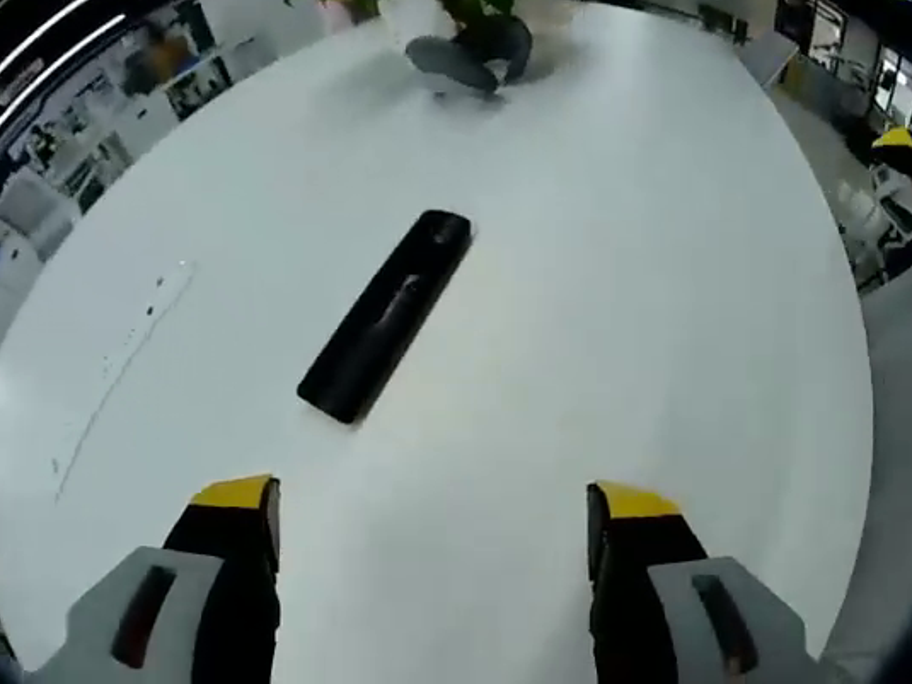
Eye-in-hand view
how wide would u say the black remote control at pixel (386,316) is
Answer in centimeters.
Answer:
4.2 cm
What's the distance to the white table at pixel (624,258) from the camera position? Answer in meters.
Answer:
0.217 m
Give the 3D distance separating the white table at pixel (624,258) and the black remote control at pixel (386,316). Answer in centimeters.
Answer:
15.9 cm
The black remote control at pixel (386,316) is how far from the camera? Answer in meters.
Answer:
0.204 m
